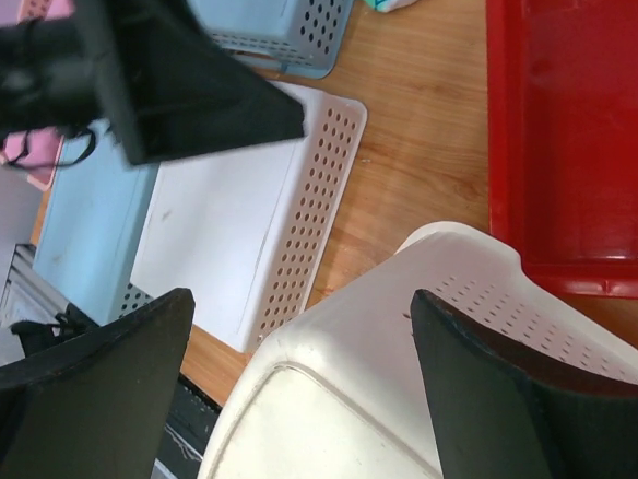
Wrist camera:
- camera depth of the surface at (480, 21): 40.3 cm
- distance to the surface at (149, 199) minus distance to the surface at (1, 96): 29.1 cm
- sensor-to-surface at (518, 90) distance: 37.3 cm
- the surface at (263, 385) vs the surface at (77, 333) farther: the surface at (77, 333)
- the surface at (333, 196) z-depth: 46.0 cm
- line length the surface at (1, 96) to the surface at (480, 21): 39.2 cm
